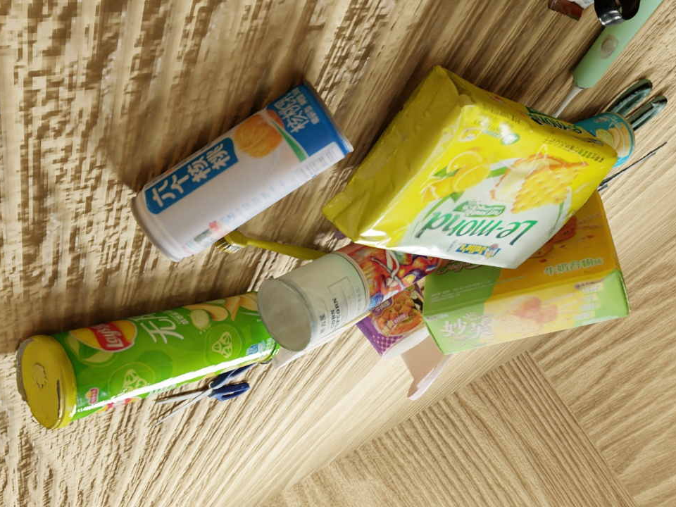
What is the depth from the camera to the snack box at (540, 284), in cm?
72.7
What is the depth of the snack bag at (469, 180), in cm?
56.5
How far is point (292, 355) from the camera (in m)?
0.787
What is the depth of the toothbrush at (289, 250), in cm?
59.5
